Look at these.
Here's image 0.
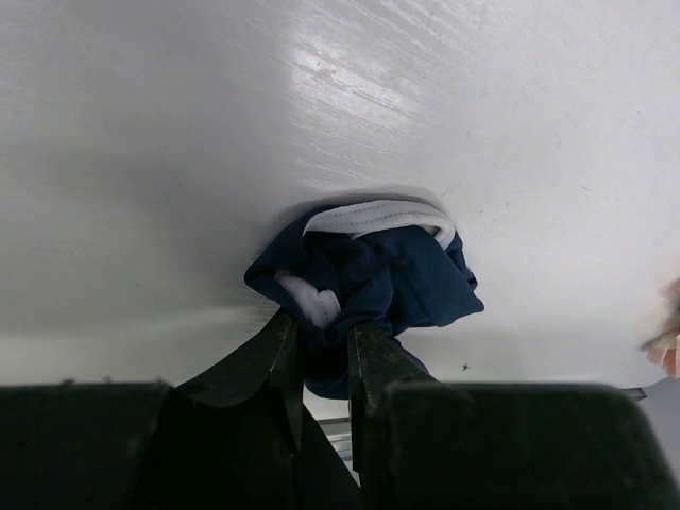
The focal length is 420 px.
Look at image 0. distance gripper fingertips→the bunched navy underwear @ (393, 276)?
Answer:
2.6 cm.
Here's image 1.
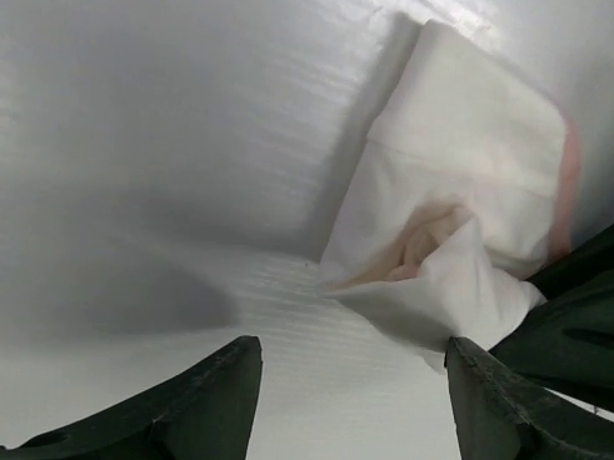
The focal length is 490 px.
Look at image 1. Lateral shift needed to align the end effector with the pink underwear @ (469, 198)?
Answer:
Right 3.8 cm.
